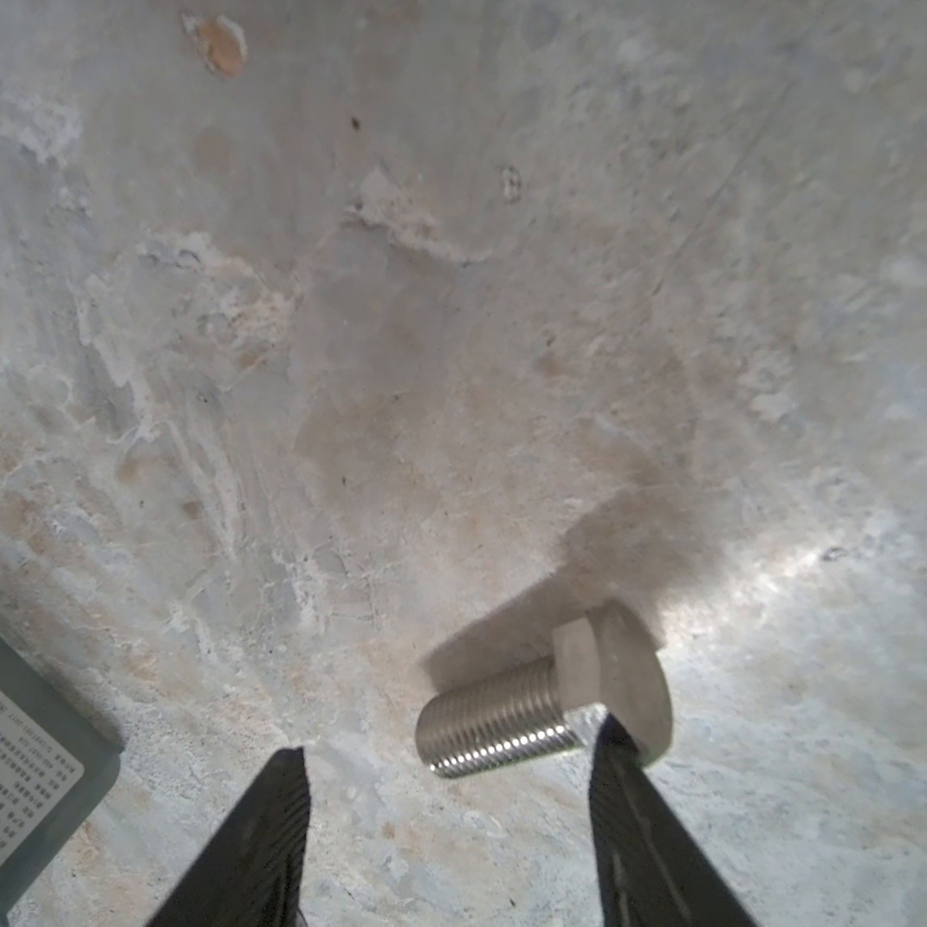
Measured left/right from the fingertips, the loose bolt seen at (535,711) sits 1.7 cm to the right.
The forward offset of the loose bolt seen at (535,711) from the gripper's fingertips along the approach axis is 1.4 cm.
